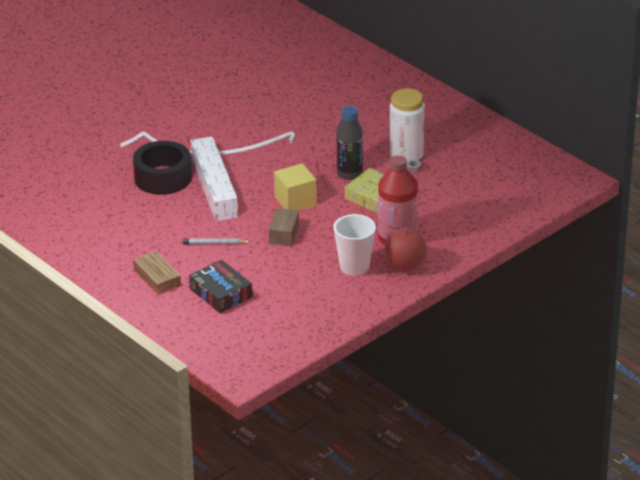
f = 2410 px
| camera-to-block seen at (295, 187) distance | 428 cm |
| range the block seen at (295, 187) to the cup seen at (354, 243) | 23 cm |
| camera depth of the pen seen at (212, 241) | 423 cm |
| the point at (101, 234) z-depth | 426 cm |
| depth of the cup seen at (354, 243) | 410 cm |
